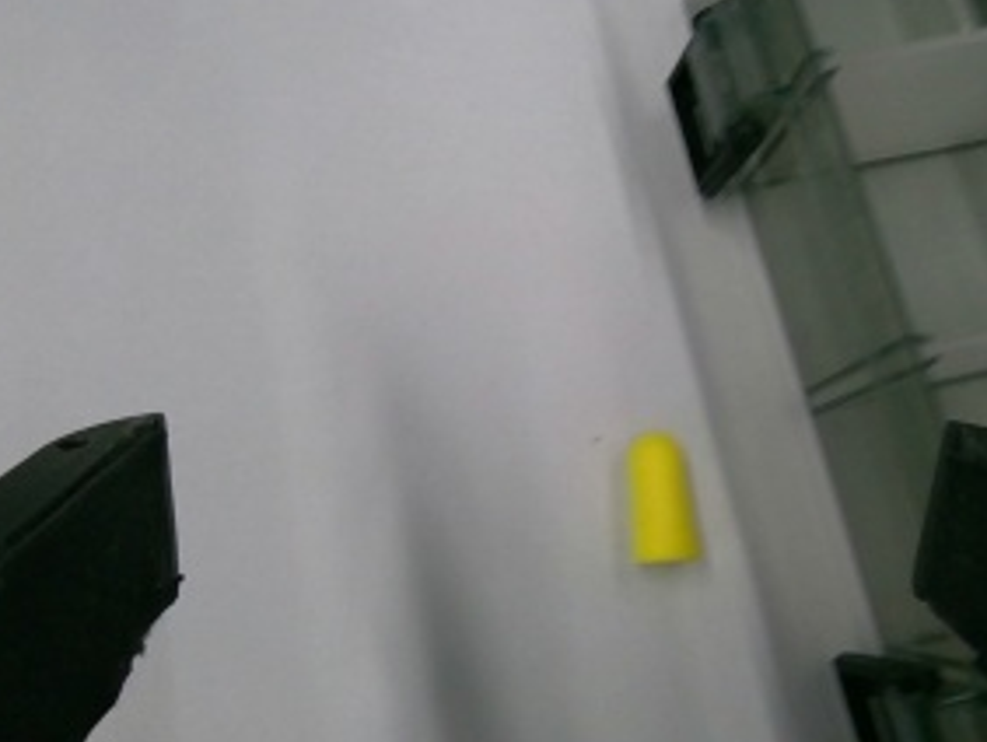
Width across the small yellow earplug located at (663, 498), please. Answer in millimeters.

about 11 millimeters

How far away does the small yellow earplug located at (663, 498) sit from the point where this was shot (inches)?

about 5.5 inches

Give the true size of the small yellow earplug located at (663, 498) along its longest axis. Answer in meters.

about 0.024 meters

